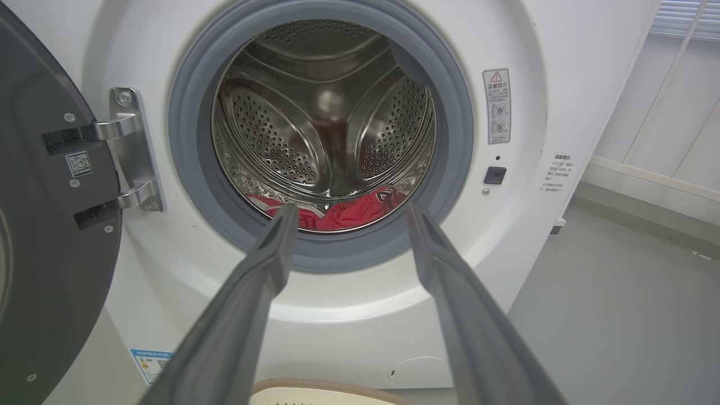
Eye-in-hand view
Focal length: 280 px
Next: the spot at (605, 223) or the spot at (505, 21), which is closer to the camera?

The spot at (505, 21)

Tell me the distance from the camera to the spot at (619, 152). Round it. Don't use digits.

Fifty-eight inches

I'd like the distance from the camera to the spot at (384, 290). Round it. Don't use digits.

Seventeen inches

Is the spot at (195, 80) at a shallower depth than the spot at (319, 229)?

Yep

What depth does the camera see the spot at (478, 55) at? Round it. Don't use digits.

Eleven inches

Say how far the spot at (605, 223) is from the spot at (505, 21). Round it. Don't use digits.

Fifty-eight inches

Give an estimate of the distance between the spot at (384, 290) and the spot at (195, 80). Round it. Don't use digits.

Fifteen inches

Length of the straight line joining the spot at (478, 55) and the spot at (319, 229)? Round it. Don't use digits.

Fourteen inches

